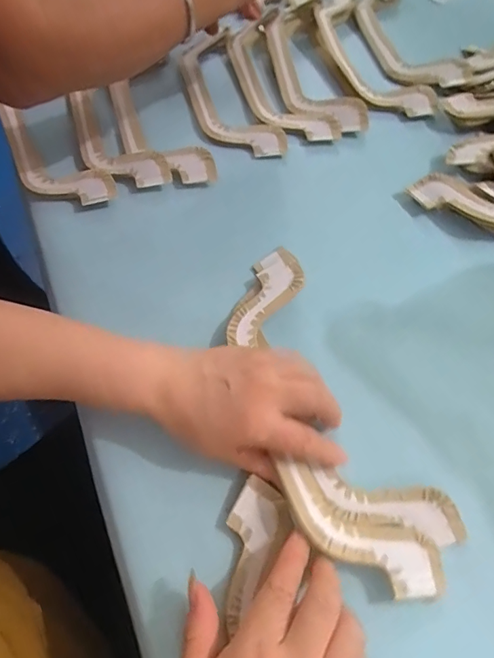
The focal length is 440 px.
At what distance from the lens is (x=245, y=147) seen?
49.0 cm

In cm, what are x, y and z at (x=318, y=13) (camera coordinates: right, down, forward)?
(9.6, -42.3, 58.5)

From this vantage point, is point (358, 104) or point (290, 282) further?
point (358, 104)

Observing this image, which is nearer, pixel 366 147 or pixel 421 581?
pixel 421 581

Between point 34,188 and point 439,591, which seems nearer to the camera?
point 439,591

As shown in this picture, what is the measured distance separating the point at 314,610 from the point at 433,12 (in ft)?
2.571

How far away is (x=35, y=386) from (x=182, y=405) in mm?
102

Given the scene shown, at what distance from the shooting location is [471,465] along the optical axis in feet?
1.083

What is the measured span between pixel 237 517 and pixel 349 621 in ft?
0.299

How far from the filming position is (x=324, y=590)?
0.243m

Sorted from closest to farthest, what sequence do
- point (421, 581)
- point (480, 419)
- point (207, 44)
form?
1. point (421, 581)
2. point (480, 419)
3. point (207, 44)

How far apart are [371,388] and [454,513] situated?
0.108 m

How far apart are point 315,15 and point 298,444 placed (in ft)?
1.910

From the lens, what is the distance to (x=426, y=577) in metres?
0.275

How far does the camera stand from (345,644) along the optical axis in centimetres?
23.3

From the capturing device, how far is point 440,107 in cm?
50.8

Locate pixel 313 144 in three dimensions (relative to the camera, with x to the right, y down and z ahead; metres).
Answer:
(0.074, -0.207, 0.491)

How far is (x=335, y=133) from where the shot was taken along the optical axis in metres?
0.493

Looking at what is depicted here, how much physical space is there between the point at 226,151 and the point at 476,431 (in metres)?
0.370

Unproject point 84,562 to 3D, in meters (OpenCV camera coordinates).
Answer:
(-0.163, 0.234, 0.438)

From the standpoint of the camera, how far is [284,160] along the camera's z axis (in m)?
0.479

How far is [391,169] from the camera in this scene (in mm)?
479

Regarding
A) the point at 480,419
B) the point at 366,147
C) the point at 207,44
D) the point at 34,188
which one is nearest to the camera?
the point at 480,419
